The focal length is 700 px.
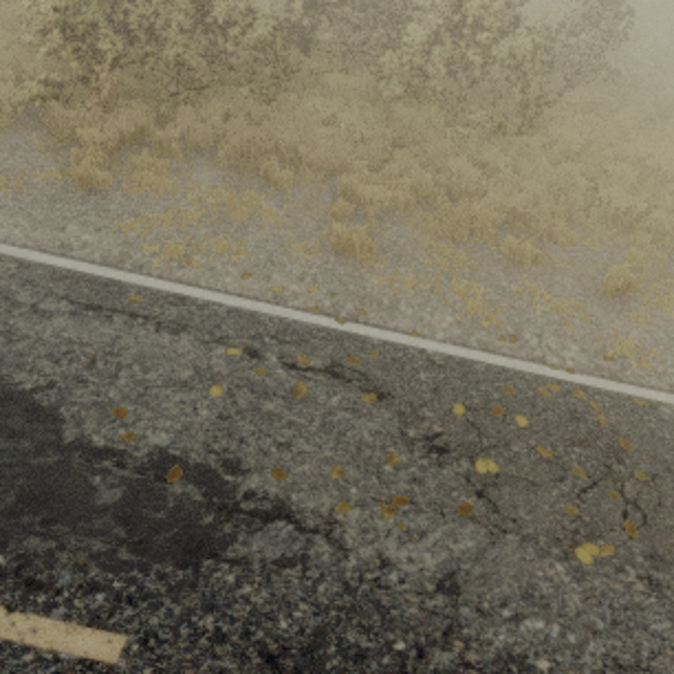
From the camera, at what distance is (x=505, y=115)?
1167 cm

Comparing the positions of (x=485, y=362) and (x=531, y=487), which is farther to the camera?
(x=485, y=362)

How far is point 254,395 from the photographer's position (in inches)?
265

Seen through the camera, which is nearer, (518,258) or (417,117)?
(518,258)

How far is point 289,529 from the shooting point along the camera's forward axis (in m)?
5.73

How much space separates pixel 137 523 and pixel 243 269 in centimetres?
350

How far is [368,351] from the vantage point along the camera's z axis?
24.2 feet

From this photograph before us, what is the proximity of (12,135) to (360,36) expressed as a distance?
7.15m

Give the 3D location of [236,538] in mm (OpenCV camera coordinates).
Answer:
(-720, 1470, 5630)

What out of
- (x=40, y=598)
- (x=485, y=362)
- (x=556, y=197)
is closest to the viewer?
(x=40, y=598)

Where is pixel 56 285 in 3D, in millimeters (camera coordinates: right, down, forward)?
(-2851, -586, 7562)

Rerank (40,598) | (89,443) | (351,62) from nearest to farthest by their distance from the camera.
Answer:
(40,598) → (89,443) → (351,62)

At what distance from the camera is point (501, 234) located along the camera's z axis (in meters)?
9.65

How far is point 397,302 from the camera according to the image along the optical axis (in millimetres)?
8267

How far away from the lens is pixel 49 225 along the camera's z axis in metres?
8.54

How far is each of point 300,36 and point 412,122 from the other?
122 inches

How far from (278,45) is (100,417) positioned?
699 cm

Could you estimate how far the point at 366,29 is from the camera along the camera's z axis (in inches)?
502

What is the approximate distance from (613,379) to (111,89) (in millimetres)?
7901

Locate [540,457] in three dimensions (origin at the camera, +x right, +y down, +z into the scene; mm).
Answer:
(1910, 1079, 6558)

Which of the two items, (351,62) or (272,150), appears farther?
(351,62)

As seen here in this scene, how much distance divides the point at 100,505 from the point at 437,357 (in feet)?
11.4

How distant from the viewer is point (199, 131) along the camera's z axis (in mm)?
10111
